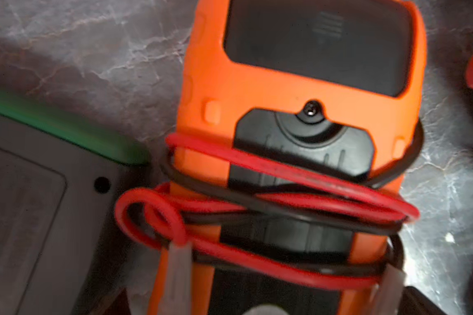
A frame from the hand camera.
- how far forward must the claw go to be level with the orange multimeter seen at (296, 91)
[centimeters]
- 1.3 centimeters
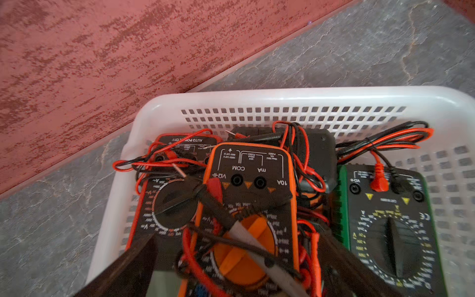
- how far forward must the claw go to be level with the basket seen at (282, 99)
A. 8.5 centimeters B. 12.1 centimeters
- B
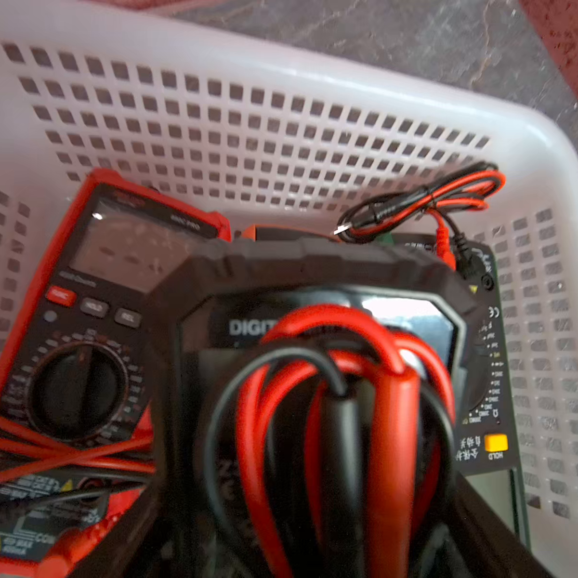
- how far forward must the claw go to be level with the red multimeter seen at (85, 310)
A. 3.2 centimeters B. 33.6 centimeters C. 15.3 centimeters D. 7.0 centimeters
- D
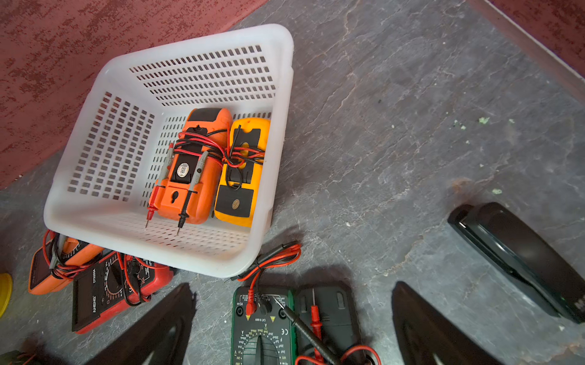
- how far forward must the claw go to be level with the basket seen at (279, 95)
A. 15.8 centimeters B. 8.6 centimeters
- A
